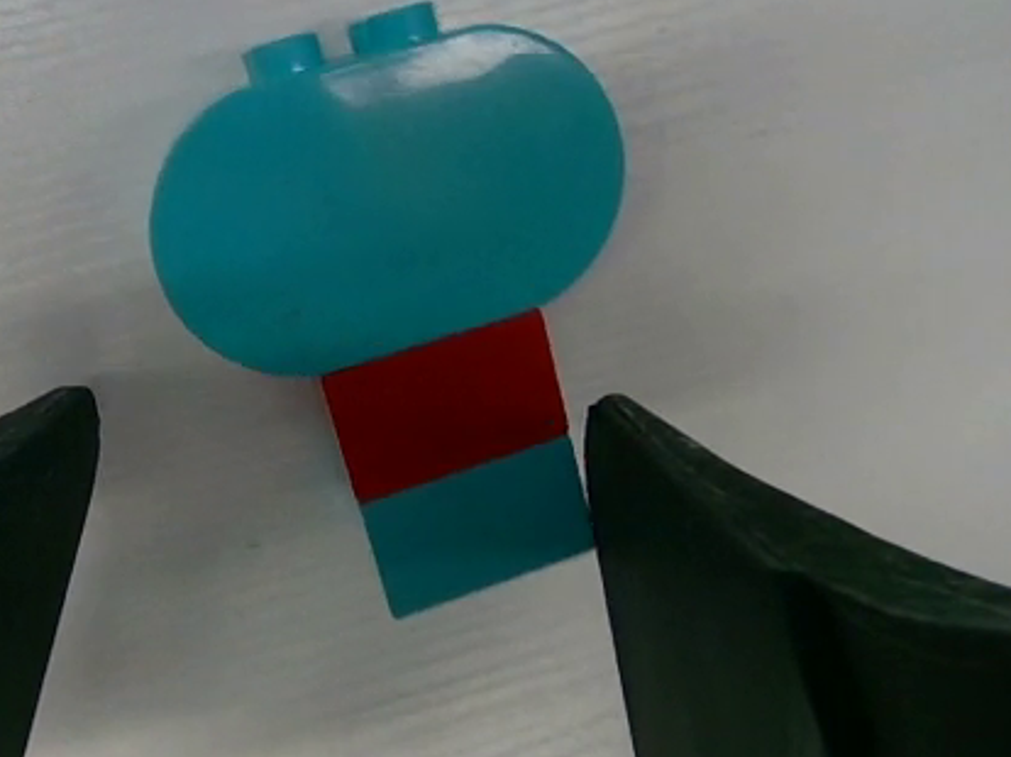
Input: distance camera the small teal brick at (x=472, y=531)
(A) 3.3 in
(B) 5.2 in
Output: B
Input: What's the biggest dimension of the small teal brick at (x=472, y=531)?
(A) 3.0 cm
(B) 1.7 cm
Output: A
